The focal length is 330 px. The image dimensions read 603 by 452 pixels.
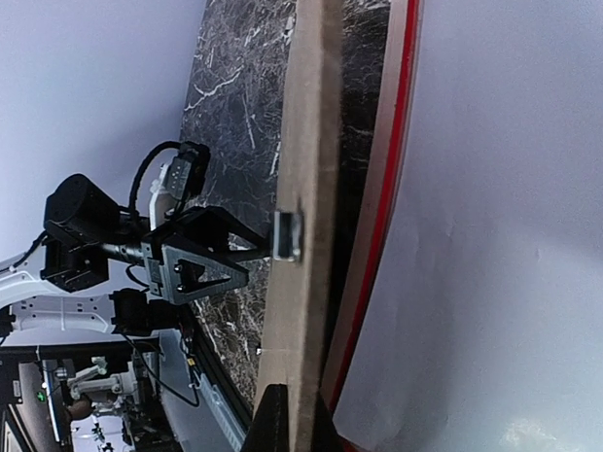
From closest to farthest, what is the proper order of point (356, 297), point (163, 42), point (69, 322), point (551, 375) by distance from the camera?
1. point (551, 375)
2. point (356, 297)
3. point (69, 322)
4. point (163, 42)

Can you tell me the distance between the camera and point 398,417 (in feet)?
0.673

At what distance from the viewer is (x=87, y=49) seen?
526mm

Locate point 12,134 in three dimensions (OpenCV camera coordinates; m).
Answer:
(-0.599, -0.192, 0.491)

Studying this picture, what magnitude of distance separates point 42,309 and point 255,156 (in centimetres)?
44.1

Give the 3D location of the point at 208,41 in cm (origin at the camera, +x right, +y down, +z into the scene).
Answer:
(-17.4, -35.2, 55.0)

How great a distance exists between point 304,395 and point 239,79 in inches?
17.37

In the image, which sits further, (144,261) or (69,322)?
(69,322)

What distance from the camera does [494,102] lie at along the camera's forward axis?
6.14 inches

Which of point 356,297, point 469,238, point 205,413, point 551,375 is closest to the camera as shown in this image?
point 551,375

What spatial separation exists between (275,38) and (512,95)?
288 mm

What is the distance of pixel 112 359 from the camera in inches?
48.00

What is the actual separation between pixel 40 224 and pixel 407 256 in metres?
0.743

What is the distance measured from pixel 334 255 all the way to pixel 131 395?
1467 millimetres

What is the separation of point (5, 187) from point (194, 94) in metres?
0.464

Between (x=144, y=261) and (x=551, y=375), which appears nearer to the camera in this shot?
(x=551, y=375)

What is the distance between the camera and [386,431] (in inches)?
8.33

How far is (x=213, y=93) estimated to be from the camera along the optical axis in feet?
1.663

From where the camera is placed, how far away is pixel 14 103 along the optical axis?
18.65 inches

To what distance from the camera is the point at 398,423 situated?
0.204 meters

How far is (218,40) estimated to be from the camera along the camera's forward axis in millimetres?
507

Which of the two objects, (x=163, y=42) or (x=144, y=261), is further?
(x=163, y=42)

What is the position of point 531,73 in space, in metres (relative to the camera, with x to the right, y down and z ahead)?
(0.123, -0.081, 0.136)
